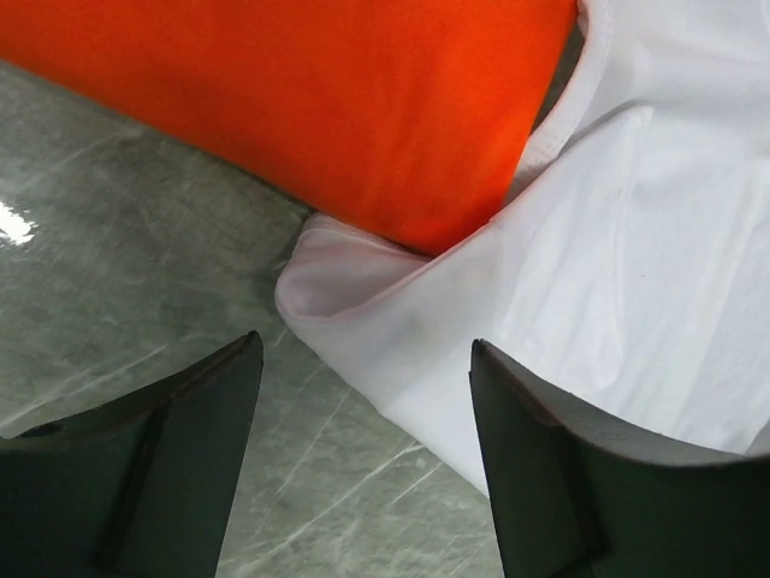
Operator: In which direction and by how much should the end effector translate sideways to align with the white cloth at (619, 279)?
Robot: It's 153 millimeters right.
Operator: In the left-right direction, how far is the orange t-shirt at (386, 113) from the fingers?
Robot: Best guess: 6 millimeters right.
Operator: How far in the gripper's pointing direction does the orange t-shirt lie beyond the fingertips?
Robot: The orange t-shirt: 56 millimeters.
Operator: Is the gripper going to be short of the white cloth even after moving 300 millimeters in the direction it points?
Robot: no
